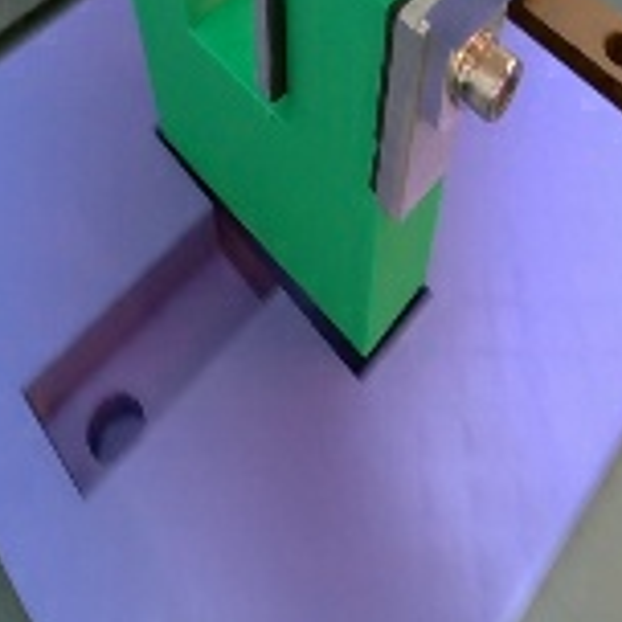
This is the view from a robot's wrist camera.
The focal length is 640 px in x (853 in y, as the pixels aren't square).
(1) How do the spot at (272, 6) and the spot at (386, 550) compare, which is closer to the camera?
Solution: Between the spot at (272, 6) and the spot at (386, 550), the one closer to the camera is the spot at (272, 6).
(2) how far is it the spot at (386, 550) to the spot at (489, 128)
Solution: Going straight from the spot at (386, 550) to the spot at (489, 128) covers 12.1 centimeters.
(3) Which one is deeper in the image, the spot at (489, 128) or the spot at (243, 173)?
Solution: As for the spot at (243, 173) and the spot at (489, 128), the farther away is the spot at (489, 128).
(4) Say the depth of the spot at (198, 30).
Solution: Looking through the camera, the spot at (198, 30) is about 17.7 centimeters away.
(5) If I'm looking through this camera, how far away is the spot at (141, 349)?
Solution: The distance from the camera to the spot at (141, 349) comes out to 22.1 centimeters.
